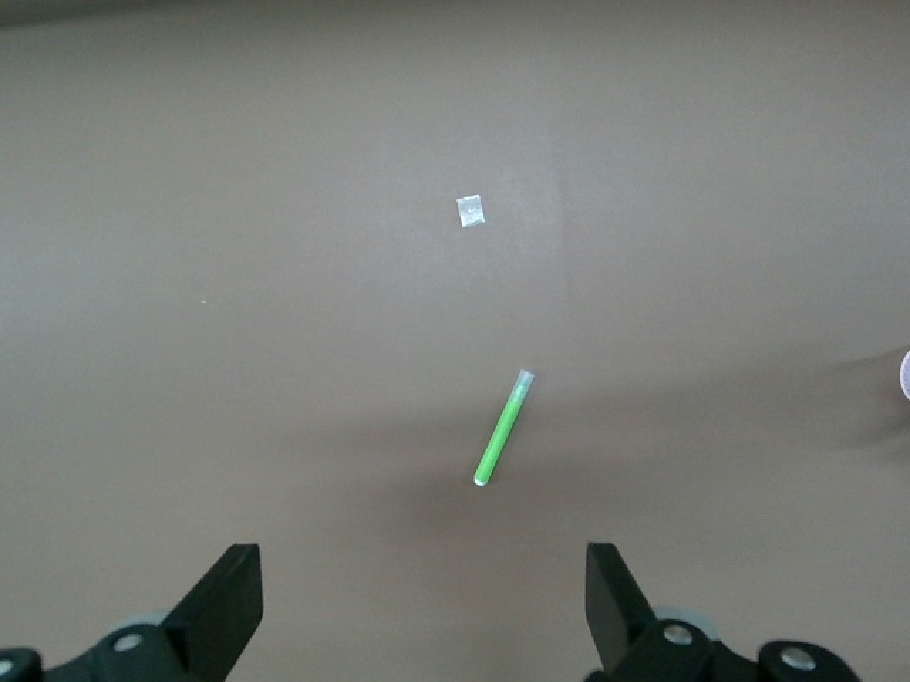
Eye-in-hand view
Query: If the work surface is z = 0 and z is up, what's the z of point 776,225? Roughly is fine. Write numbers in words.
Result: zero inches
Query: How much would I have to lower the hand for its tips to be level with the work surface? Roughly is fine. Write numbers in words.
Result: sixteen inches
